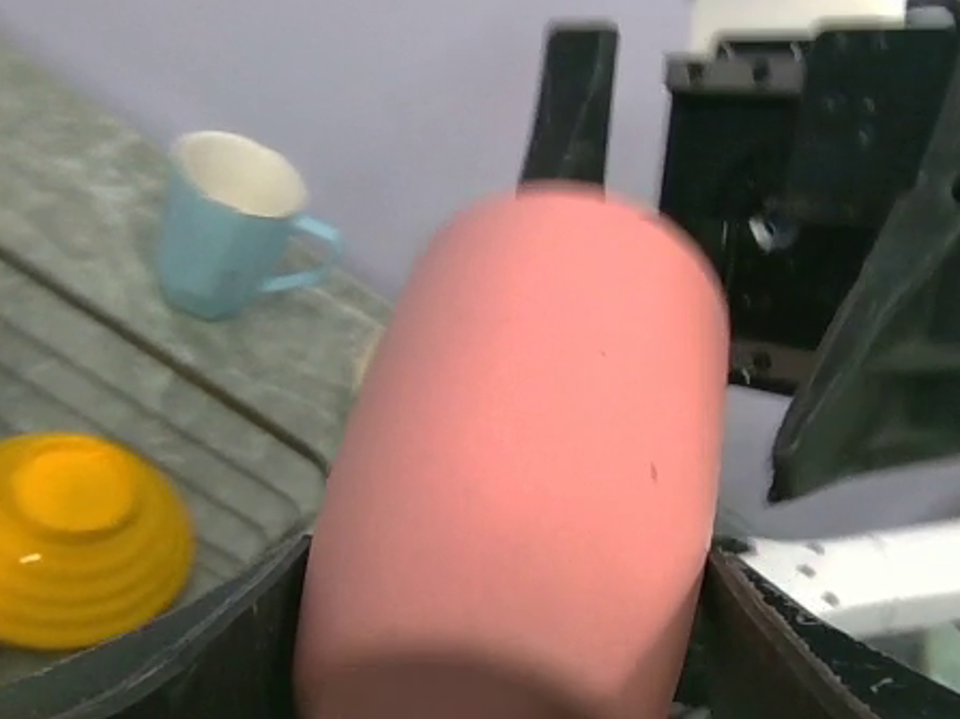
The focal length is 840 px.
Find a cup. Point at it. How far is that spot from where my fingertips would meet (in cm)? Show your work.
Where the fingertips would meet: pixel (513, 566), depth ~ 14.9 cm
Cup: pixel (237, 194), depth ~ 56.4 cm
Ahead = object depth - fingertip depth = 56.4 - 14.9 = 41.5 cm
Right of the fingertips ~ -20.3 cm
Down from the fingertips ~ -20.2 cm
Distance = sqrt(ahead**2 + right**2 + down**2) = sqrt(41.5**2 + (-20.3)**2 + (-20.2)**2) = 50.4 cm
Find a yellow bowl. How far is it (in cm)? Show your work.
Position in the image: (50, 537)
Opposite edges: (52, 434), (52, 649)
Size in the image = 649 - 434 = 215 px
True size ~ 10.4 cm
Distance from the camera = focal length * true size / size in the image = 840 * 10.4 / 215 = 40.6 cm
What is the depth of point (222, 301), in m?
0.593
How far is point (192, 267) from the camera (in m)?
0.565
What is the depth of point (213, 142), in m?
0.555
